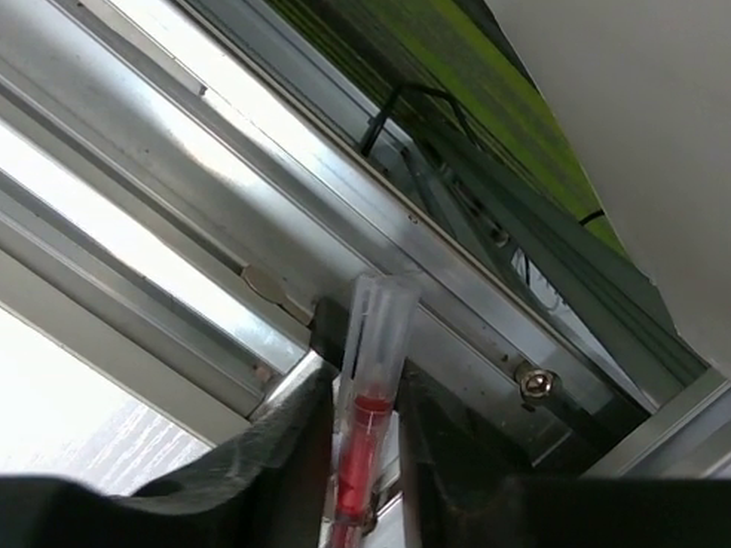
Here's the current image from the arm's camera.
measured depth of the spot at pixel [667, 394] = 16 centimetres.
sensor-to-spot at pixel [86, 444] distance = 13 centimetres.
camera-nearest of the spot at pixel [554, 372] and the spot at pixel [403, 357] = The spot at pixel [403, 357].
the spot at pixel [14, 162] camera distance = 13 centimetres.
